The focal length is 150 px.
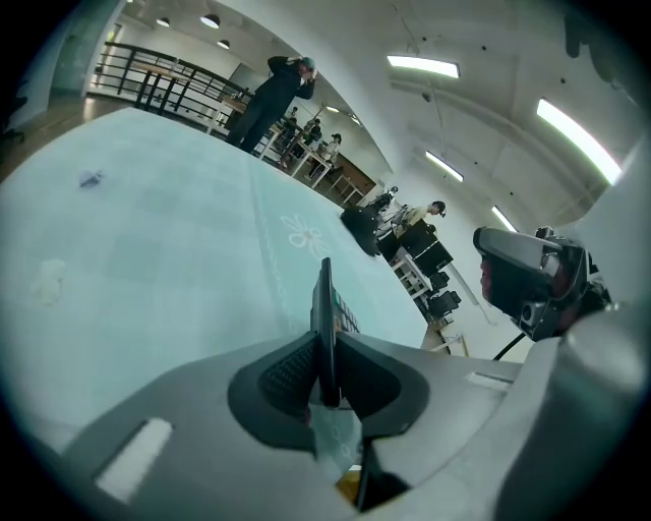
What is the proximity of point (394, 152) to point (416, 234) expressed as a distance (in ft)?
12.82

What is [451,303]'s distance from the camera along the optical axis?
3.09 metres

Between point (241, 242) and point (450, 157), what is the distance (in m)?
5.20

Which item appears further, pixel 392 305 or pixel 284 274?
pixel 392 305

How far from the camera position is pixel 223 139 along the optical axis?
204.3 cm

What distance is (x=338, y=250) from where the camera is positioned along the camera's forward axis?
0.47 meters

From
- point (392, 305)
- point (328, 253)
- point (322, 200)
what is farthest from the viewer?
point (322, 200)

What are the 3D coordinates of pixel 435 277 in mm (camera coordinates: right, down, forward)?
(2921, 487, 3513)

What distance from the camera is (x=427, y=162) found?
13.599 feet

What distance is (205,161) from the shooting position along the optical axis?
27.9 cm

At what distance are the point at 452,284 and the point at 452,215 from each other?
6.786 feet

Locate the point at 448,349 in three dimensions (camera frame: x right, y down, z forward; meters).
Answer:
(3.474, 2.562, 3.262)

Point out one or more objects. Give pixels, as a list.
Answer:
- calculator (327, 300)

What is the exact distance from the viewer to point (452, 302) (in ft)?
10.12

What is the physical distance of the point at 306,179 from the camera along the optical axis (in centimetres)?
403.7

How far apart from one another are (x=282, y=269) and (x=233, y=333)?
0.13 metres

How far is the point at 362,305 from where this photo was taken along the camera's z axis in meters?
0.36

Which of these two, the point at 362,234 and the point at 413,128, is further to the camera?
the point at 413,128
